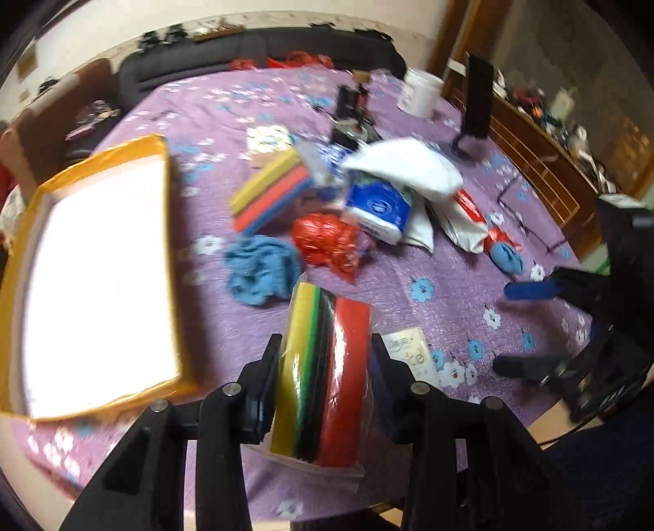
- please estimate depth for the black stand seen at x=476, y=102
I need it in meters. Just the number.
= 0.303
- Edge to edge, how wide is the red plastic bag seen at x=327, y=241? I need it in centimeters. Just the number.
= 6.3
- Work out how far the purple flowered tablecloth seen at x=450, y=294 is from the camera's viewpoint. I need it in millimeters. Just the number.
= 225
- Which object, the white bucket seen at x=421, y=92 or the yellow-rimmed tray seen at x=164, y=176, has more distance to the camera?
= white bucket
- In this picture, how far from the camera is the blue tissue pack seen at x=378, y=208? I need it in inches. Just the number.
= 8.0
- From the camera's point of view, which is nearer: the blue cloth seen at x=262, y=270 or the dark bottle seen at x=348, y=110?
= blue cloth
